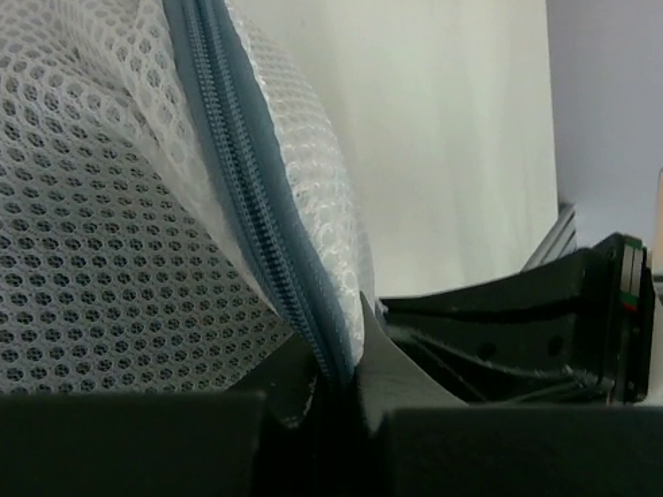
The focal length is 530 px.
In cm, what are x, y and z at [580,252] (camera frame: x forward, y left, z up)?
(19.0, -9.0, -0.1)

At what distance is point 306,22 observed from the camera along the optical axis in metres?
0.30

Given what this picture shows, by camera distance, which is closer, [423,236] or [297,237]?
[297,237]

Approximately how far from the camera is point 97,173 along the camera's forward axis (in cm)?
11.2

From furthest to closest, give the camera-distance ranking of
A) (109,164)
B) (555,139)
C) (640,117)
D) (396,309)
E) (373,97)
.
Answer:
1. (555,139)
2. (640,117)
3. (373,97)
4. (396,309)
5. (109,164)

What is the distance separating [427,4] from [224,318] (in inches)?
13.91

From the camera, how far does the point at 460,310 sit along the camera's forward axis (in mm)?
226

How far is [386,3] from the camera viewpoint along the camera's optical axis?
1.179ft

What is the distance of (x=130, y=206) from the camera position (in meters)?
0.12

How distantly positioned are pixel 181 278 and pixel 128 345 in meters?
0.02

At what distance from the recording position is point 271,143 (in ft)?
0.30

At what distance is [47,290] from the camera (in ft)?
0.38

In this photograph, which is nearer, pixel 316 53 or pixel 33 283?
pixel 33 283

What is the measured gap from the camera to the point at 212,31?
91 millimetres

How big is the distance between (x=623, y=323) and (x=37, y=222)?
17.9cm

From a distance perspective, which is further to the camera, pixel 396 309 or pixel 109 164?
pixel 396 309

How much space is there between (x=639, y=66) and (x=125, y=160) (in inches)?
28.70

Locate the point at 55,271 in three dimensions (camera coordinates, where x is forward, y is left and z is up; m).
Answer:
(0.116, 0.060, -0.005)

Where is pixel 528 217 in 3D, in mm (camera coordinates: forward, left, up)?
(639, -241, 38)

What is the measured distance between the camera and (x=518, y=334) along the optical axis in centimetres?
19.8

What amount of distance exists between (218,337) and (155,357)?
16 mm

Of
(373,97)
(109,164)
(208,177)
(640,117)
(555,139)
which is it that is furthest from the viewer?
(555,139)

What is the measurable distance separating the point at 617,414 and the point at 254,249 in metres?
0.07
